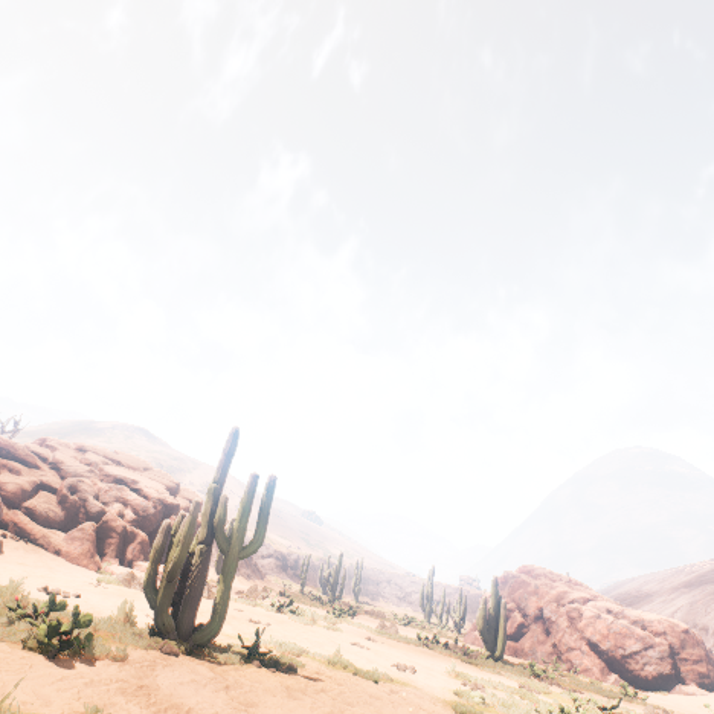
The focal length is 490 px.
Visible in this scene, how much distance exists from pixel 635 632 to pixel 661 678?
184 cm

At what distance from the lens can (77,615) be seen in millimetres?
6091

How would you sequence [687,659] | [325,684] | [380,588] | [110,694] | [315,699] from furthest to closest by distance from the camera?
[380,588], [687,659], [325,684], [315,699], [110,694]

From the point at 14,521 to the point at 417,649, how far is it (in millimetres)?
14565

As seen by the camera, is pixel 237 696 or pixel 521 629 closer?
pixel 237 696

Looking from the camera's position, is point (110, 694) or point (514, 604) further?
point (514, 604)

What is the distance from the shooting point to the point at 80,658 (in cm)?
612

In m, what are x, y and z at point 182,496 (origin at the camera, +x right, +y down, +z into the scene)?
(-8.63, 6.75, 23.52)

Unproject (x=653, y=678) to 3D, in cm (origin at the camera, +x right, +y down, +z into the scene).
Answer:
(1326, 1453, 2435)

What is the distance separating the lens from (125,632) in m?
7.86

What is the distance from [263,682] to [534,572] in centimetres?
2756

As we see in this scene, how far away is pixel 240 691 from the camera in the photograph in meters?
6.50

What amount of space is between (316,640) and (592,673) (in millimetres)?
18469

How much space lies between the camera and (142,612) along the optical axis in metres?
10.6

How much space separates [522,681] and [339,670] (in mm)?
8256

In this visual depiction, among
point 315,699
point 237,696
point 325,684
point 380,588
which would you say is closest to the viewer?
point 237,696

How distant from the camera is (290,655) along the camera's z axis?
10.4m

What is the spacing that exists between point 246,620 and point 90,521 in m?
8.22

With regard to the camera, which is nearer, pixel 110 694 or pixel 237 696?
pixel 110 694

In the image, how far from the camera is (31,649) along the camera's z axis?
19.2 feet

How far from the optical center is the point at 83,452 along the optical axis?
22.7m

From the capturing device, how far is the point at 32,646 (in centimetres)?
582

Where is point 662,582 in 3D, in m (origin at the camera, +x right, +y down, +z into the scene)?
(36.58, 27.15, 64.43)
